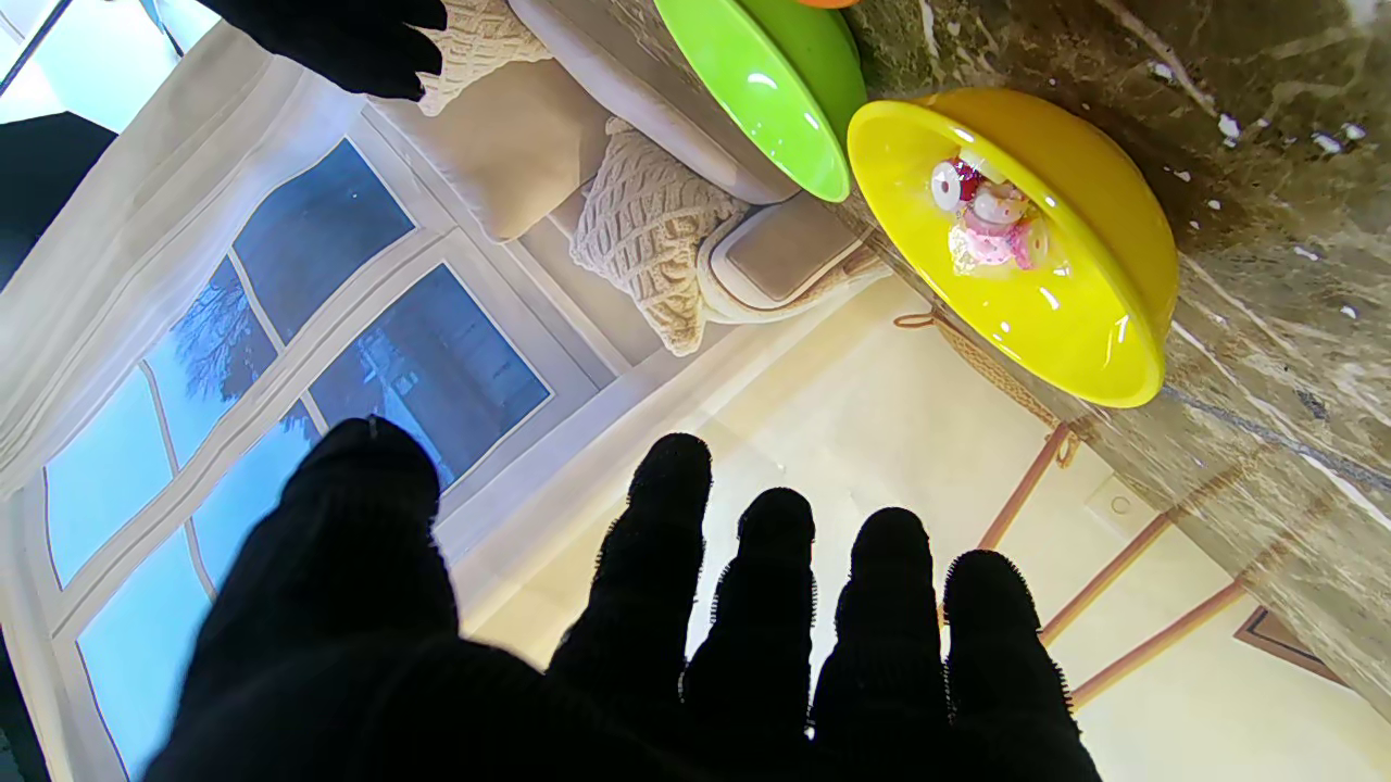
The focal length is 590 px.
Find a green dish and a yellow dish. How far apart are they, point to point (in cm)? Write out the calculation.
Green dish: pixel (769, 52), depth ≈ 23.3 cm
Yellow dish: pixel (1074, 318), depth ≈ 23.8 cm
Difference across the image ≈ 16.1 cm
Depth difference = 23.8 - 23.3 = 0.5 cm
Total distance = sqrt(difference across the image^2 + depth difference^2) = sqrt(16.1^2 + 0.5^2) = 16.1 cm
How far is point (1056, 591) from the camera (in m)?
0.513
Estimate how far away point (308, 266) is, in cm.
69.3
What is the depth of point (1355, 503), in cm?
23.3
